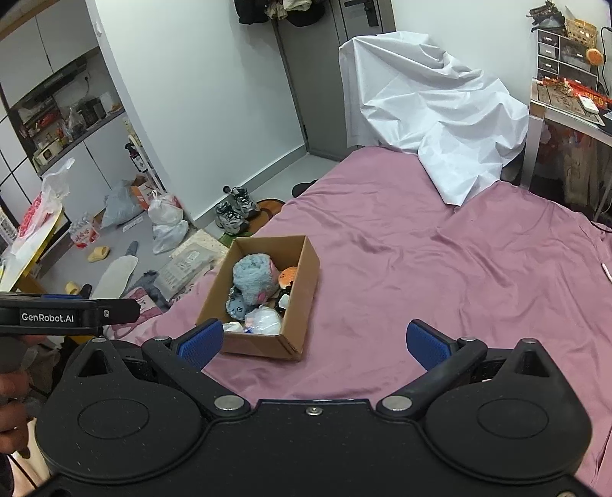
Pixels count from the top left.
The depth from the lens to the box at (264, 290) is 0.494 m.
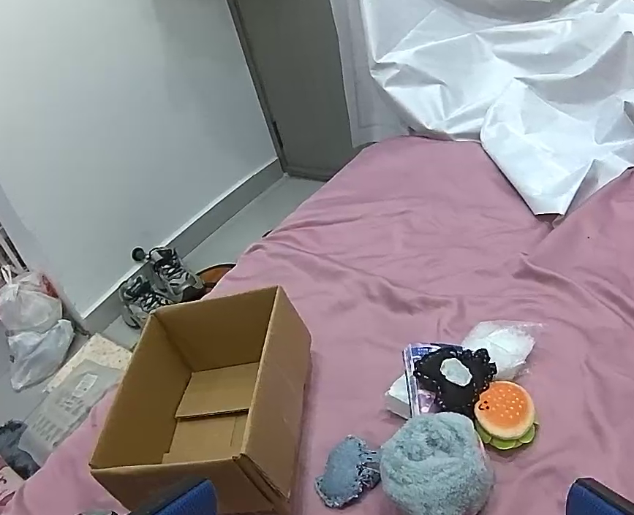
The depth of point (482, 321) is 0.486 m.
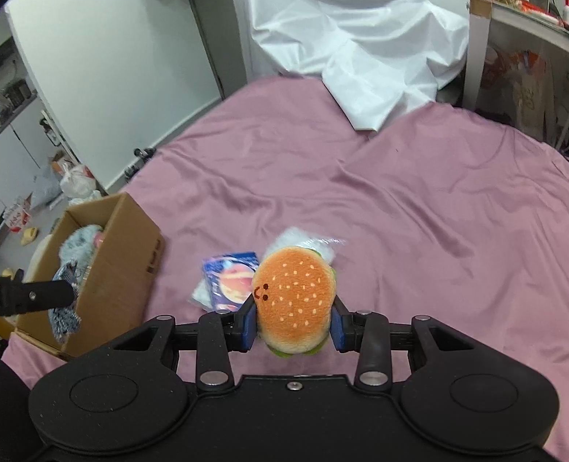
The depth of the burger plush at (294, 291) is 0.120 m.
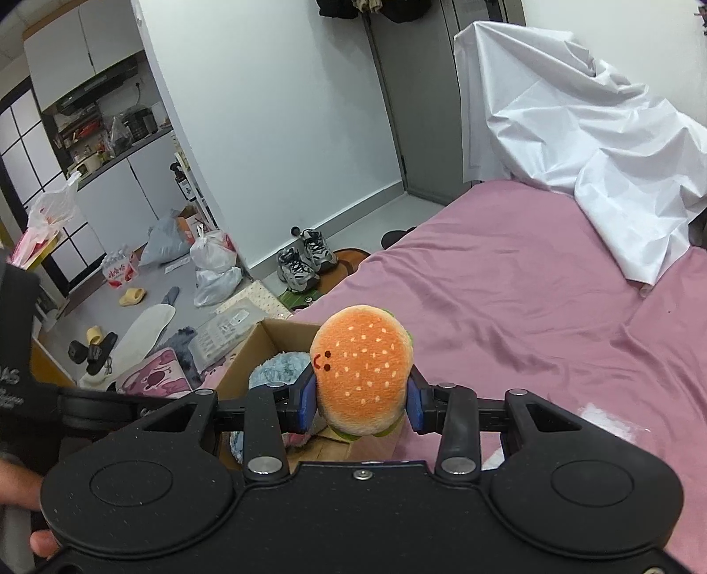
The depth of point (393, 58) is 1.182 m.
